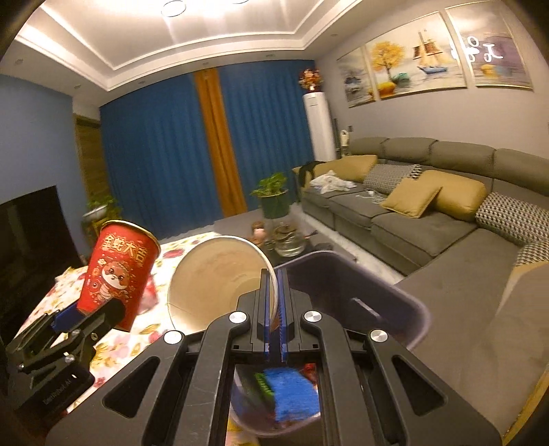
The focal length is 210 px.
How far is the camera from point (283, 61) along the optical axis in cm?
271.9

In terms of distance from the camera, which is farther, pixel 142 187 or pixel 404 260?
pixel 142 187

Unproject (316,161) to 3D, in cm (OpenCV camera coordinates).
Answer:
(62.8, -92.4, 294.0)

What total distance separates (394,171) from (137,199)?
10.959ft

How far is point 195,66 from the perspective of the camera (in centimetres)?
227.4

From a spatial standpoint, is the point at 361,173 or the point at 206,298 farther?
the point at 361,173

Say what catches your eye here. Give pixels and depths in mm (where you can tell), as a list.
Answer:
- orange paper cup (219, 284): 140 mm
- grey sofa (446, 223): 1056 mm
- dark purple trash bin (377, 294): 254 mm
- plant (274, 202): 1272 mm
- dark TV (27, 233)

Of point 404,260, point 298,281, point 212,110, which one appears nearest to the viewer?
point 298,281

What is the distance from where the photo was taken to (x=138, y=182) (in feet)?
8.78

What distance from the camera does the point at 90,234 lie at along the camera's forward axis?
5.355 ft

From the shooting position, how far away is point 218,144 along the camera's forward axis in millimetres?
2872

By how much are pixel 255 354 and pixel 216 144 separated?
3154mm

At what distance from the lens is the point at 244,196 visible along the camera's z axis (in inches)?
125.12

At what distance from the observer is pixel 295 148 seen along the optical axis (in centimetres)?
316.6

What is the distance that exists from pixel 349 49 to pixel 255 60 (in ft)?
4.78

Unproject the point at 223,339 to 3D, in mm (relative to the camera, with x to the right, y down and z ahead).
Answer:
(-18, 40, 66)

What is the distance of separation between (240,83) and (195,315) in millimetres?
3405

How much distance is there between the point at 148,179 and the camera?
2716mm
